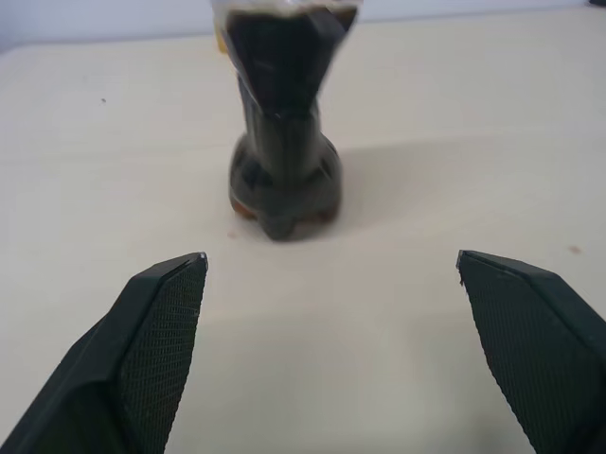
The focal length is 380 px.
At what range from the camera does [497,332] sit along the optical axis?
82 mm

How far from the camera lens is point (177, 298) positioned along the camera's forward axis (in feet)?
0.264

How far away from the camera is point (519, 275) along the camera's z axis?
7.7 cm

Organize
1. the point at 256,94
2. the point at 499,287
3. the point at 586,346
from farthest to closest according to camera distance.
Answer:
the point at 256,94
the point at 499,287
the point at 586,346

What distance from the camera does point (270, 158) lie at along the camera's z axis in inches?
6.12

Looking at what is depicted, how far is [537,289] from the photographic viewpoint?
7.1cm

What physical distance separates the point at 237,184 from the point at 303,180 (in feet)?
0.104

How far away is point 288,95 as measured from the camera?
13.3cm

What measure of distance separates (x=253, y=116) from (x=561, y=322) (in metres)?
0.119

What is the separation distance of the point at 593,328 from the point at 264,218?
0.132m

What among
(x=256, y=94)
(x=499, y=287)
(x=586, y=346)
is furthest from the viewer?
(x=256, y=94)

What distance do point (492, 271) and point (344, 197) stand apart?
121 millimetres

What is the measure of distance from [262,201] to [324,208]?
0.103 ft

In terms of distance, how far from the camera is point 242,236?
0.179m

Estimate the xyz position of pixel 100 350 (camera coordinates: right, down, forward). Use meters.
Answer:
(-0.033, 0.020, 0.060)

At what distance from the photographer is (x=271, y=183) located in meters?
0.163

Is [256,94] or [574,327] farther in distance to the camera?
[256,94]

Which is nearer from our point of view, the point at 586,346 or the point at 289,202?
the point at 586,346

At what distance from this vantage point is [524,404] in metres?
0.073

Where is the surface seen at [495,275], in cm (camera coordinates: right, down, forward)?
(4.4, 1.1, 8.5)

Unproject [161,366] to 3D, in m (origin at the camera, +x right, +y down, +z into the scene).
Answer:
(-0.027, 0.026, 0.070)

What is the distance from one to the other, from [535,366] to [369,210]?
12.8 cm

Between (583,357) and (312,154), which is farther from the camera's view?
(312,154)
